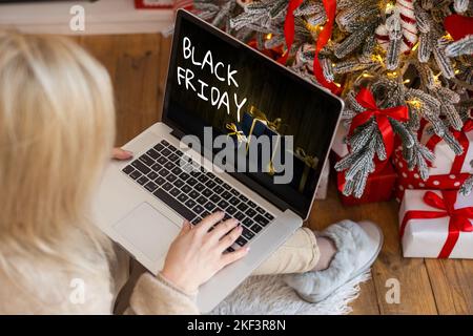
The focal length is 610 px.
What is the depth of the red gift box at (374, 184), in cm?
145.3
